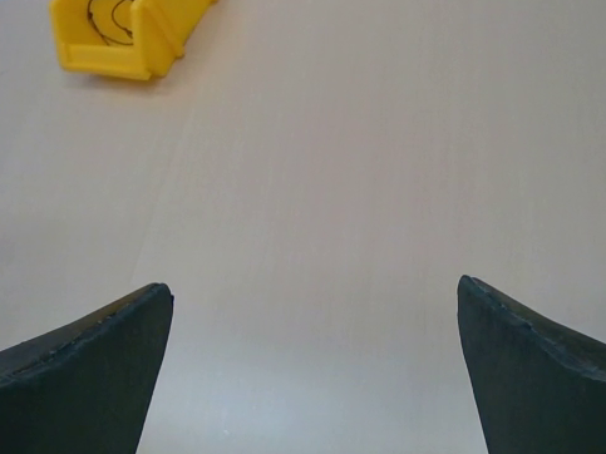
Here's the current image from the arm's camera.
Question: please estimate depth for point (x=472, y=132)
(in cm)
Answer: About 38.9 cm.

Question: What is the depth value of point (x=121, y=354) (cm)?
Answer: About 11.5 cm.

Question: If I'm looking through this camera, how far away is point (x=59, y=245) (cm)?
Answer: About 45.6 cm.

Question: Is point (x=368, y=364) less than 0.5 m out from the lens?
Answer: Yes.

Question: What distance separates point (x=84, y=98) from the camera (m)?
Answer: About 0.550 m.

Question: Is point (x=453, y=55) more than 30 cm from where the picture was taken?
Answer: Yes.

